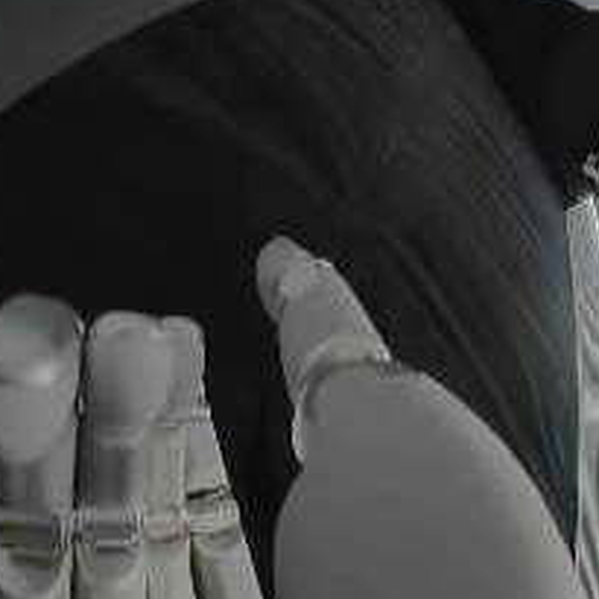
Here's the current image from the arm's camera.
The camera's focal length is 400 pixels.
From the camera's point of view, is the spot at (433, 232) or the spot at (287, 135) farther away?
[A] the spot at (433, 232)
[B] the spot at (287, 135)
A
Find the depth of the spot at (258, 132).
[A] 0.336 m
[B] 0.868 m
[C] 0.540 m
[D] 0.209 m
B
In terms of distance to the camera, which is greater: the spot at (229, 203) or the spot at (407, 287)?
[A] the spot at (407, 287)
[B] the spot at (229, 203)
A
What depth would a depth sensor at the camera report for the spot at (375, 220)?
[A] 0.268 m
[B] 0.984 m
[C] 0.513 m
[D] 1.885 m
B
how far is it the spot at (287, 135) to the spot at (407, 287)
[A] 0.264 m
[B] 0.403 m
B
What's the 3D distance the spot at (375, 220) to the spot at (229, 203)?
[A] 0.202 m
[B] 0.789 m
[C] 0.399 m
[D] 0.102 m
C
Estimate how far from the lens the spot at (270, 147) is.
[A] 0.594 m
[B] 0.870 m
[C] 1.272 m
[D] 1.861 m
B
Estimate the true distance between the spot at (258, 132) and the spot at (270, 147).
[A] 0.038 m
[B] 0.018 m
A
